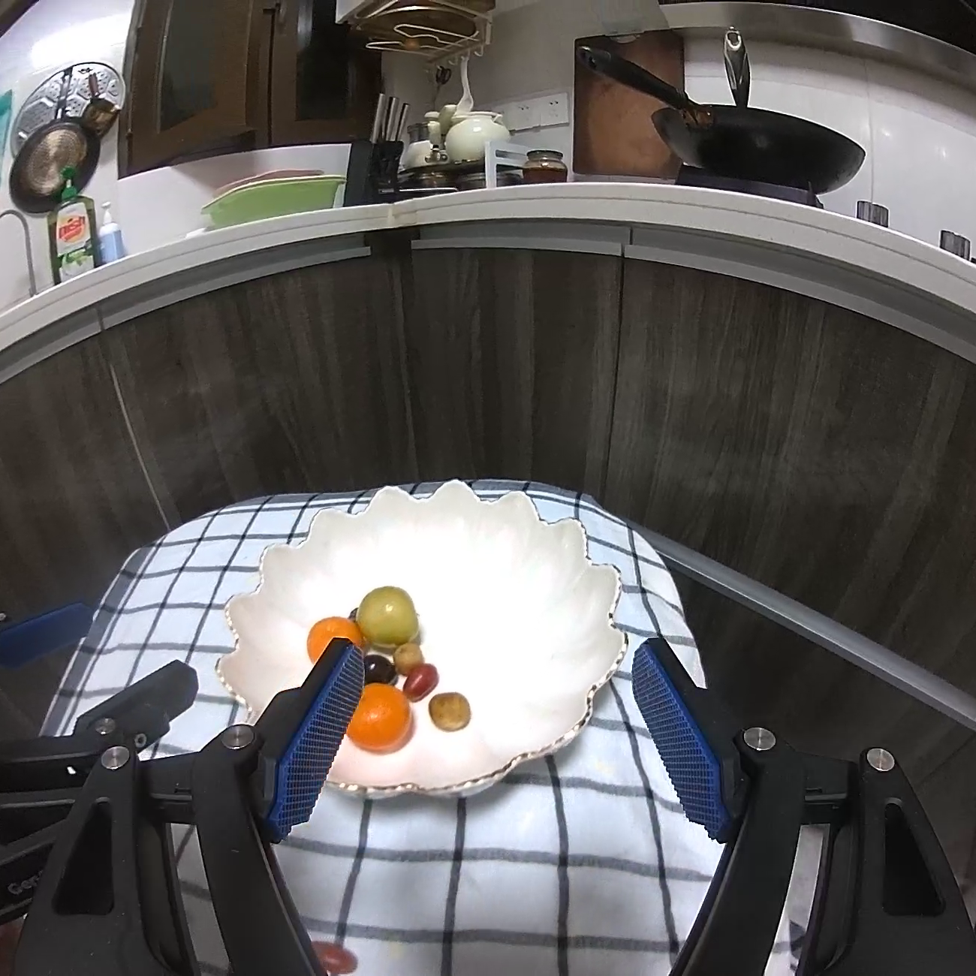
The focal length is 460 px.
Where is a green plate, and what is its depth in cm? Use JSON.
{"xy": [296, 194], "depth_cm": 67.5}
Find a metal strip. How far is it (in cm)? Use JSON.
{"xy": [688, 564], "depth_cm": 51.4}
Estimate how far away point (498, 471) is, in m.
0.689
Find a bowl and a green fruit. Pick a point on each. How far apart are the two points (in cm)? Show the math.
Bowl: pixel (513, 604), depth ≈ 37.9 cm
Green fruit: pixel (388, 622), depth ≈ 32.2 cm
Offset in the image plane ≈ 9.2 cm
Depth offset = 37.9 − 32.2 = 5.7 cm
Total distance = √(offset in the image plane² + depth offset²) = √(9.2² + 5.7²) = 10.8 cm
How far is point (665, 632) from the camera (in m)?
0.352
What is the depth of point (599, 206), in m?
0.366
